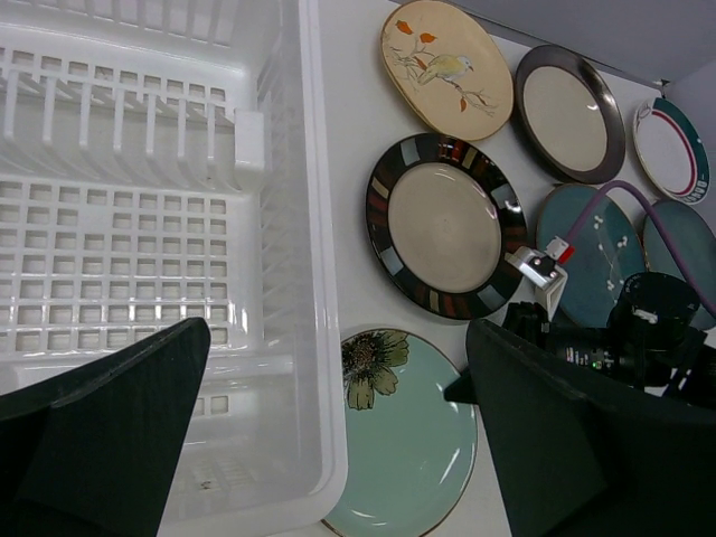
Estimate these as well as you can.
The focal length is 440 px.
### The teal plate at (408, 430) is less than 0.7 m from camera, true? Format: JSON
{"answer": true}

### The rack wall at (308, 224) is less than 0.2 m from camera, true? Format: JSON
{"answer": false}

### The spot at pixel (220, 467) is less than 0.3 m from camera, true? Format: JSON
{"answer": false}

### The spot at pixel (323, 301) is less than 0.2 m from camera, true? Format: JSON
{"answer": false}

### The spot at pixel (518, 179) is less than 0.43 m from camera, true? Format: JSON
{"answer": false}

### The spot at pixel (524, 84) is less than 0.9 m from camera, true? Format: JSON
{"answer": true}

